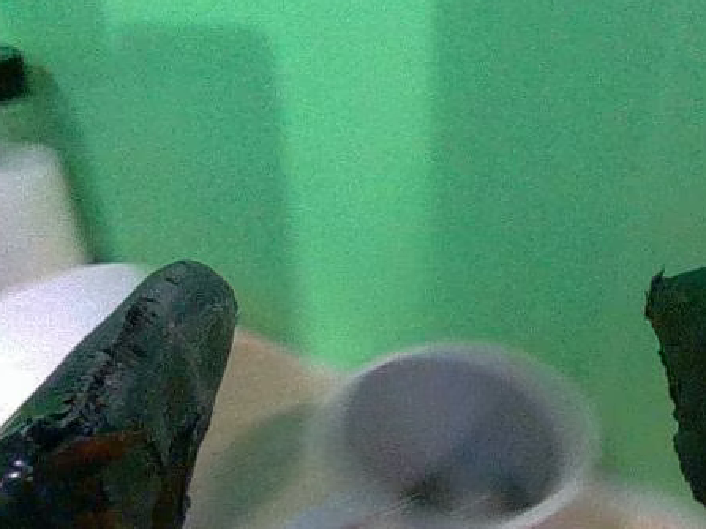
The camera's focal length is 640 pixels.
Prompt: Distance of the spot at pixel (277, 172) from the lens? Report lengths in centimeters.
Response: 31.9

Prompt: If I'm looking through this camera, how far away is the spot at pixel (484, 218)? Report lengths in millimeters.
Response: 255

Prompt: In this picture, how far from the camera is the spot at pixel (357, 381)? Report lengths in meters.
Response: 0.218

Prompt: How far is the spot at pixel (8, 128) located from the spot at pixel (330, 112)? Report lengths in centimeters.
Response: 20.0

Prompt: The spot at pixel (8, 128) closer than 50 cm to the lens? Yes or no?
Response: yes

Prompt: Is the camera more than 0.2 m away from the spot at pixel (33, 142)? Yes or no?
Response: yes

